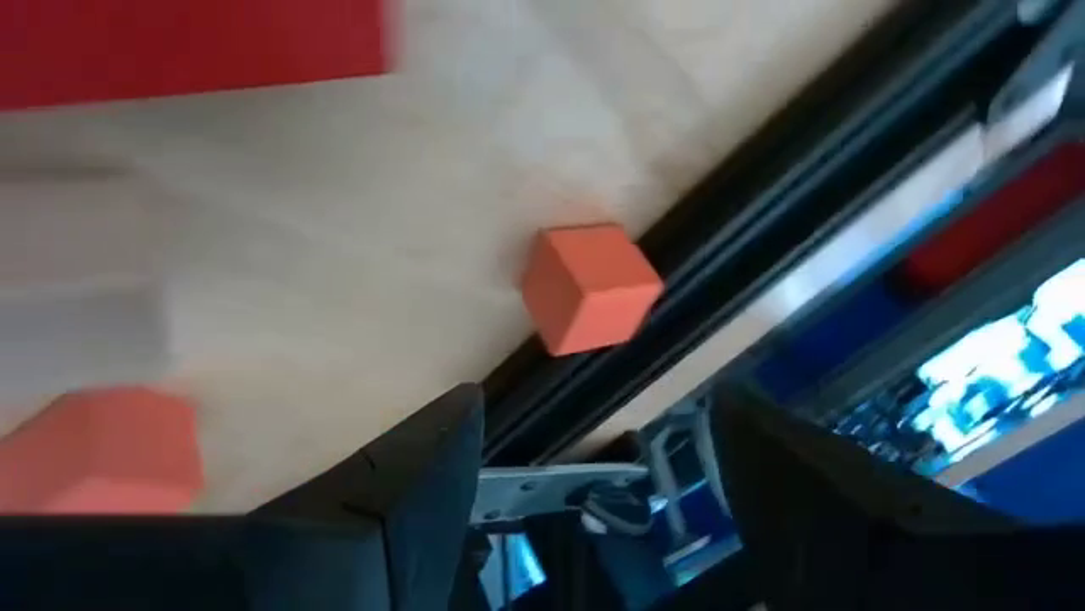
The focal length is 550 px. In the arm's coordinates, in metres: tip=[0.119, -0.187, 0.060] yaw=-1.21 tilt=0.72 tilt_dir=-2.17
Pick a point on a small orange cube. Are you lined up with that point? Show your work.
Small orange cube: pixel (594, 285)
Where the gripper would land if lowered straight down: (461, 180)
Offset right in the picture ~ 0.029 m
Offset up in the picture ~ -0.031 m
Picture right, in the arm's axes = (cos(yaw), sin(yaw)) = (cos(-1.21), sin(-1.21)) = (0.353, -0.936)
Picture up, in the arm's axes = (-sin(yaw), cos(yaw)) = (0.936, 0.353)
Move = offset right * picture right + offset up * picture up = 0.029 * (0.353, -0.936) + (-0.031) * (0.936, 0.353) = (-0.019, -0.038) m
New position = tip + move = (0.119, -0.187) + (-0.019, -0.038) = (0.100, -0.225) m
Distance to move = sqrt((-0.019)**2 + (-0.038)**2) = 0.042 m
Lined up (within 0.02 m)? 0.042 >= 0.02, so no
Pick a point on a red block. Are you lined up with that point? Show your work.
Red block: pixel (99, 457)
Where the gripper would land if lowered straight down: (461, 180)
Offset right in the picture ~ -0.105 m
Offset up in the picture ~ -0.027 m
Picture right, in the arm's axes = (cos(yaw), sin(yaw)) = (cos(-1.21), sin(-1.21)) = (0.353, -0.936)
Picture up, in the arm's axes = (-sin(yaw), cos(yaw)) = (0.936, 0.353)
Move = offset right * picture right + offset up * picture up = -0.105 * (0.353, -0.936) + (-0.027) * (0.936, 0.353) = (-0.062, 0.089) m
New position = tip + move = (0.119, -0.187) + (-0.062, 0.089) = (0.057, -0.098) m
Distance to move = sqrt((-0.062)**2 + 0.089**2) = 0.108 m
Lined up (within 0.02 m)? 0.108 >= 0.02, so no
